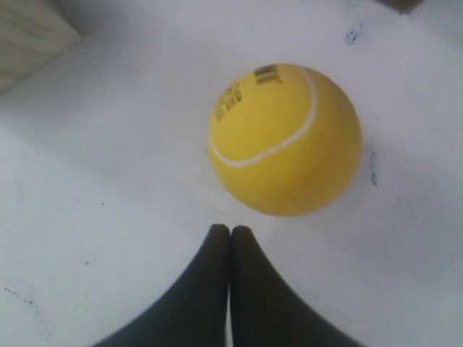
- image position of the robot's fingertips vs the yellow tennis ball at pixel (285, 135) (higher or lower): Lower.
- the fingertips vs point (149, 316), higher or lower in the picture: Higher.
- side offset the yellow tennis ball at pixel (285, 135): Right: 1.7cm.
